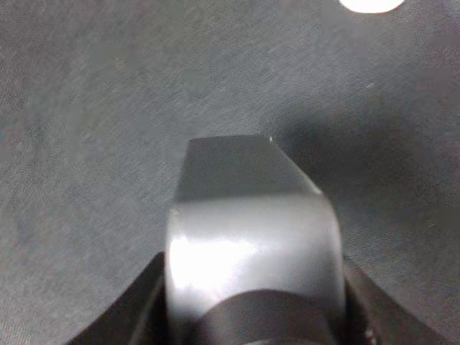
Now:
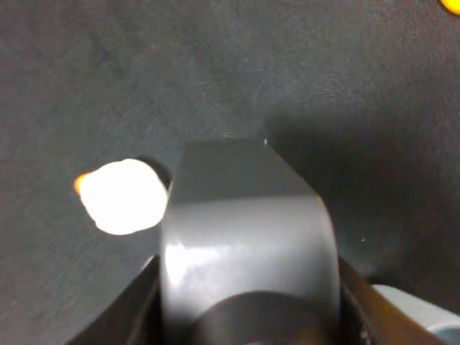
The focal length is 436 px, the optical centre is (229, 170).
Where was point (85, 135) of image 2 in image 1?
out of view
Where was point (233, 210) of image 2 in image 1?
moved
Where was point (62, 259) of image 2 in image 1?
[294, 30]
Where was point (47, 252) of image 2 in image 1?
[284, 20]
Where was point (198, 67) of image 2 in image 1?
out of view
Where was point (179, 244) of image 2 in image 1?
moved
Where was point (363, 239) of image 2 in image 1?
out of view
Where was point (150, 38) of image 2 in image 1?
out of view
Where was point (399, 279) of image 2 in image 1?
out of view
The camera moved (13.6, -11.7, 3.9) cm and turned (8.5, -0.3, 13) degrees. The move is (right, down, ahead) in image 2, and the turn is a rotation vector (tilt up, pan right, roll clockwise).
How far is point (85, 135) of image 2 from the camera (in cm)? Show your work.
Same point in image 1: out of view, so can't triangulate
Estimated depth ≈ 28.7 cm
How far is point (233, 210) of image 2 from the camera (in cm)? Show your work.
Same point in image 1: it moved, so can't triangulate
Estimated depth ≈ 9.2 cm
